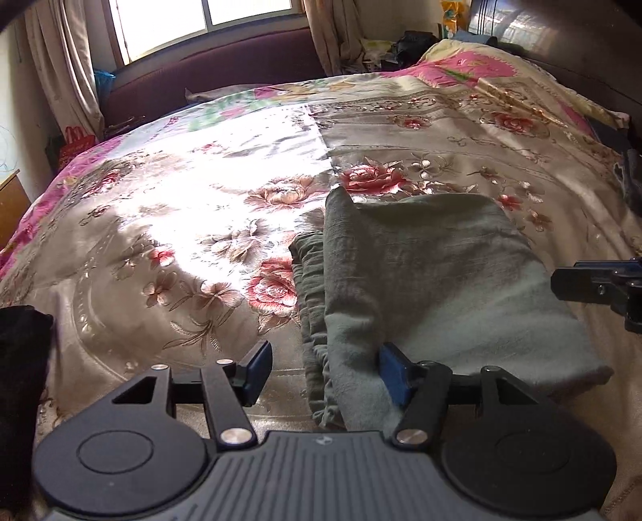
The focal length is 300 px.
<question>Estimate the camera's range to point (332, 125). In centimetres, please. Leave out the unit.</question>
<answer>53.3</answer>
<question>Of point (534, 226) and point (434, 142), which one is farther from the camera?</question>
<answer>point (434, 142)</answer>
<question>If I'm looking through this camera, how far away is point (231, 314) in centimetres? Leave out the unit.</question>
<answer>22.8</answer>
<question>Which of the two, point (295, 312) or point (233, 425), is further from the camera?</question>
<answer>point (295, 312)</answer>
<question>Camera-to-point (209, 59) range in centimetres? Leave out the unit.</question>
<answer>150.9</answer>
